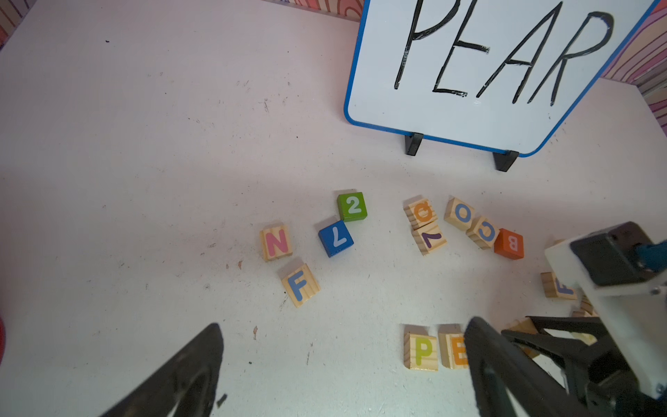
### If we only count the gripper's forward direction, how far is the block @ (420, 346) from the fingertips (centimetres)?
8.8 centimetres.

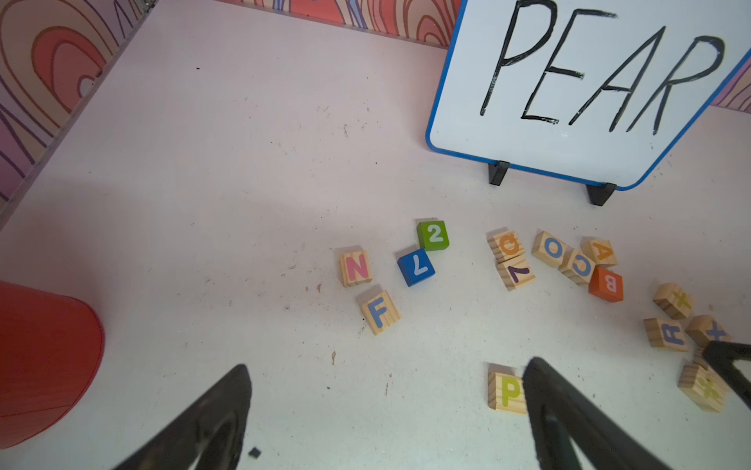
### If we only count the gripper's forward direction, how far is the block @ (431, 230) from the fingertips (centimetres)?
20.2 centimetres.

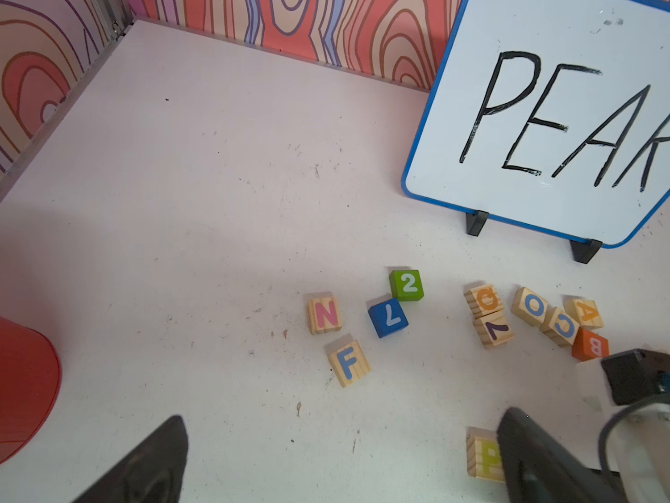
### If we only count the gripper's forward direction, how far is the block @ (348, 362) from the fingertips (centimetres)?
14.3 centimetres.

